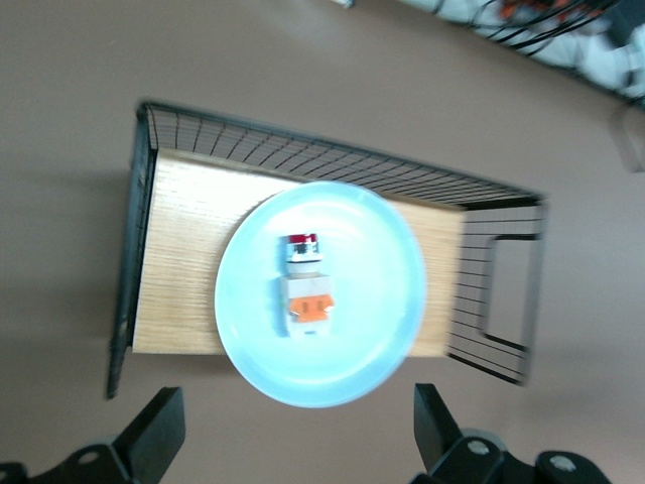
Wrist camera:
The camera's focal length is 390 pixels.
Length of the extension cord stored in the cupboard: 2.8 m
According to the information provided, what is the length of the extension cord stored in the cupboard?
The extension cord is 2.8 m long.
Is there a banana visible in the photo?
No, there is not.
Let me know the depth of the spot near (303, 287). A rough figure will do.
309 millimeters
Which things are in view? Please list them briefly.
Wire basket, wooden board, plate, small white toy-like figure, black gripper fingers, dark cables.
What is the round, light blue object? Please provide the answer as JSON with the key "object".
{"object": "plate"}
